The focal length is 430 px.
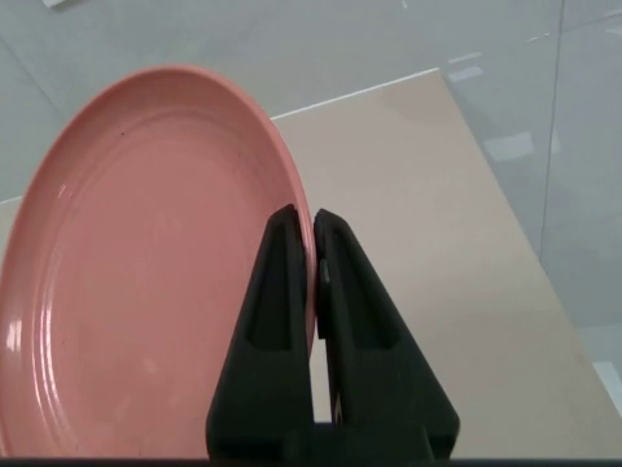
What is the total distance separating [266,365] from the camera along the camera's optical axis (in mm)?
74

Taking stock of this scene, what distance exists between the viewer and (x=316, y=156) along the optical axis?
0.579 meters

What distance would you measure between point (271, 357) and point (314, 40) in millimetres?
622

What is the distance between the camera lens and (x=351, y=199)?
0.492 m

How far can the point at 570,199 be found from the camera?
83.0 centimetres

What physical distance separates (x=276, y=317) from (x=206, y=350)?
0.069 metres

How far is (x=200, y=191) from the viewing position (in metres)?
0.152

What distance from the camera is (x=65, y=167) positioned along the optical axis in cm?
17.2

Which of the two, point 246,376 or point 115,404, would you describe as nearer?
point 246,376

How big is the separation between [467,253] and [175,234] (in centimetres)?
30.3

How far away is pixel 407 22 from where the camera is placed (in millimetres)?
603

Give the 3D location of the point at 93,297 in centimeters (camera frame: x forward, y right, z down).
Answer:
(16.9, -9.0, 2.7)

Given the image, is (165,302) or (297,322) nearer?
(297,322)

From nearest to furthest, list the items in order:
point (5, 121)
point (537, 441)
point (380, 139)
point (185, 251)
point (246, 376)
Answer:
point (246, 376) < point (185, 251) < point (537, 441) < point (380, 139) < point (5, 121)

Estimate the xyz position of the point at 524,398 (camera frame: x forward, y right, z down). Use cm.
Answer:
(29.3, 14.1, 11.0)

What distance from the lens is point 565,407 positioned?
0.926 feet

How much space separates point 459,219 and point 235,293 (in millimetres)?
329

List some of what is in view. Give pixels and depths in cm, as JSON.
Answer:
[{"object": "plate", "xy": [136, 260], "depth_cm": 16.3}]
